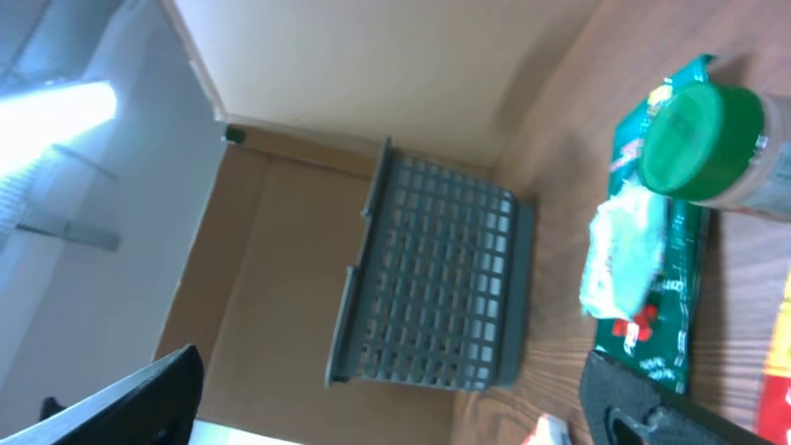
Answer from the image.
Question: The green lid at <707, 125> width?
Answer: It measures about 6.3 centimeters.

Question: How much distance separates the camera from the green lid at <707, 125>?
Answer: Approximately 20.9 centimeters.

